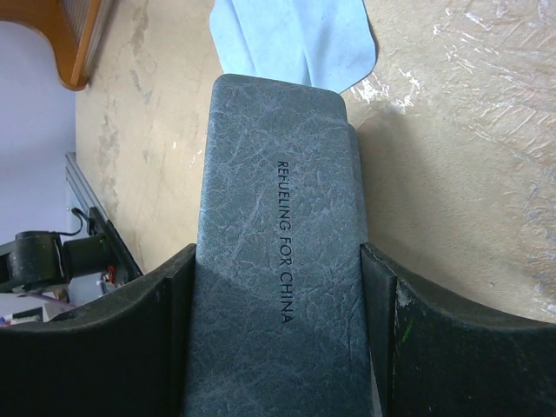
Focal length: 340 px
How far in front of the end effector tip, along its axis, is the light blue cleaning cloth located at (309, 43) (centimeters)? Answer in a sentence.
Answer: Only counting the approach direction, the light blue cleaning cloth is forward of the fingertip plane by 13.9 centimeters.
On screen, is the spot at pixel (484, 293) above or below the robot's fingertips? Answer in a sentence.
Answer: The spot at pixel (484, 293) appears below the robot's fingertips in the image.
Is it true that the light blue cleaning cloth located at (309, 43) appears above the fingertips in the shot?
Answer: Yes.
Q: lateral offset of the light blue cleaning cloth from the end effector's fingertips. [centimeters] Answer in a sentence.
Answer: Relative to the jaws, the side-to-side position of the light blue cleaning cloth is 1.8 centimeters right.
